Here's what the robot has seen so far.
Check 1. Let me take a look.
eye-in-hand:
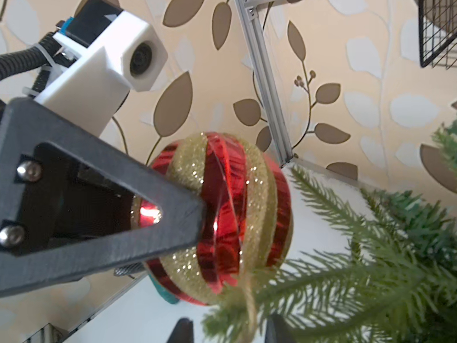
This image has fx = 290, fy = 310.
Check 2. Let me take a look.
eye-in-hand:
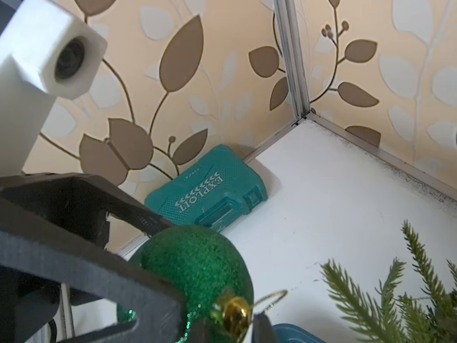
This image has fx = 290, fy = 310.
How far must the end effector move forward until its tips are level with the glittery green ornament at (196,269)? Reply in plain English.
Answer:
Approximately 0.7 in.
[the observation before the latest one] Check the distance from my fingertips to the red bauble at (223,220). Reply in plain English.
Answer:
Looks like 1.4 in.
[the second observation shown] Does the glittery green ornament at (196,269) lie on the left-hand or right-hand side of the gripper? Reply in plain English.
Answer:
From what I can see, left.
